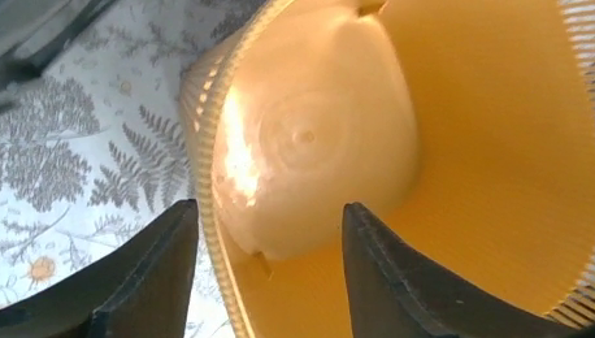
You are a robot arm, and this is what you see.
depth of the spot at pixel (x=108, y=284): 9.0 centimetres
range the spot at pixel (x=493, y=109) to the spot at pixel (x=431, y=329): 36.9 centimetres
nearer of the spot at pixel (x=493, y=109) and the spot at pixel (x=431, y=329): the spot at pixel (x=431, y=329)
more distant: the spot at pixel (x=500, y=21) or the spot at pixel (x=57, y=172): the spot at pixel (x=57, y=172)
the spot at pixel (x=526, y=247) depth: 38.0 centimetres
straight-line distance the spot at pixel (x=526, y=247) to the spot at pixel (x=57, y=172): 35.1 centimetres
sensor-to-spot at pixel (x=146, y=138) distance: 45.1 centimetres
true distance the spot at pixel (x=146, y=138) to the spot at pixel (x=500, y=21): 28.0 centimetres
